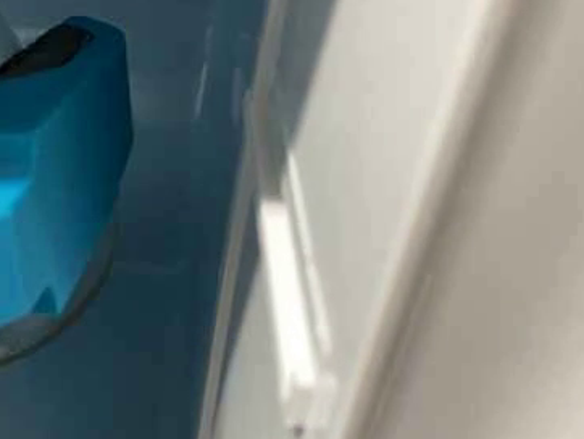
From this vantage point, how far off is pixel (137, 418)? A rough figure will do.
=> It's about 0.25 meters away.
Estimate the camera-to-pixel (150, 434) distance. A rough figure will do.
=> I'd say 0.24 meters.
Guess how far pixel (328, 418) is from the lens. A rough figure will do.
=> That's 0.07 meters.
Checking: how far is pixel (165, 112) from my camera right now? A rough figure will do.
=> I'd estimate 0.27 meters.
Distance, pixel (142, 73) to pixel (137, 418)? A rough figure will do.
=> About 0.13 meters.
